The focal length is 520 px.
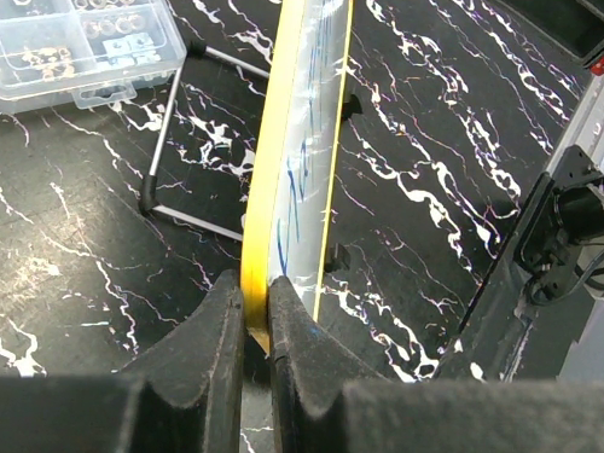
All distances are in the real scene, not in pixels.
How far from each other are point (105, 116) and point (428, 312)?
31.7 cm

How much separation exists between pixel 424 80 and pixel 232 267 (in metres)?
0.30

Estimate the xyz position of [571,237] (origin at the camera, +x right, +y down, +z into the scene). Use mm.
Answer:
(285, 11, 572)

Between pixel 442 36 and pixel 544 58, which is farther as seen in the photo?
pixel 544 58

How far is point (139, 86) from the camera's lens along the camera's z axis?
15.32 inches

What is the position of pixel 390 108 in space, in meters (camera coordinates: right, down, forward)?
(0.086, -0.116, 0.517)

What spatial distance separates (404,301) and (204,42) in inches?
10.96

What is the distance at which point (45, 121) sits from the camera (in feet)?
1.15

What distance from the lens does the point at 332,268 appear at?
432 mm

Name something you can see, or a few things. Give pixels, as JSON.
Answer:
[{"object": "clear plastic compartment box", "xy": [57, 3]}]

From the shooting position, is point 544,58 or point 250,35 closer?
point 250,35

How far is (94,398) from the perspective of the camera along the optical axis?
0.131 feet

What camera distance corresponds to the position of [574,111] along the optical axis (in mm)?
676

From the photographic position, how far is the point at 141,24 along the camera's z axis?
34.6cm

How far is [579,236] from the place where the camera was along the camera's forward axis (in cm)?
57.0

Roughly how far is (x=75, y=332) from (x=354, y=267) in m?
0.23

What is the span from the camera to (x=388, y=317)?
0.45m

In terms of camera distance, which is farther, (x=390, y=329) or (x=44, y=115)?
(x=390, y=329)
